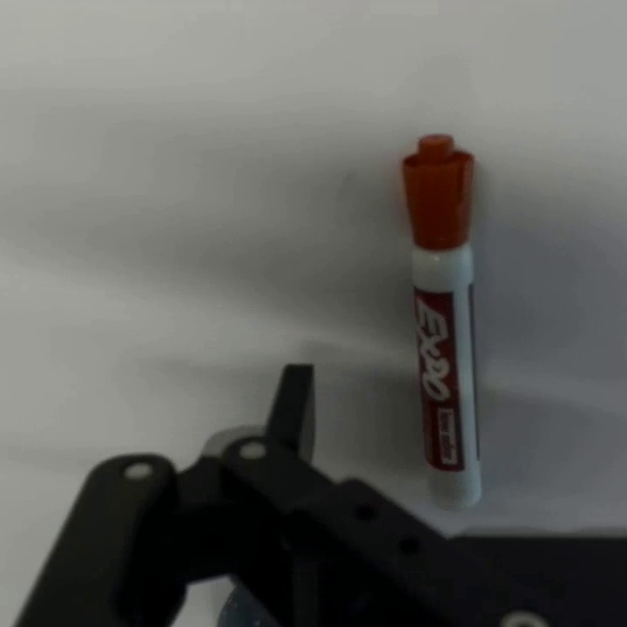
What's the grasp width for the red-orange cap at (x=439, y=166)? Approximately 1.7 cm.
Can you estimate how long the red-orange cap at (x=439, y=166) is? Approximately 3.0 cm.
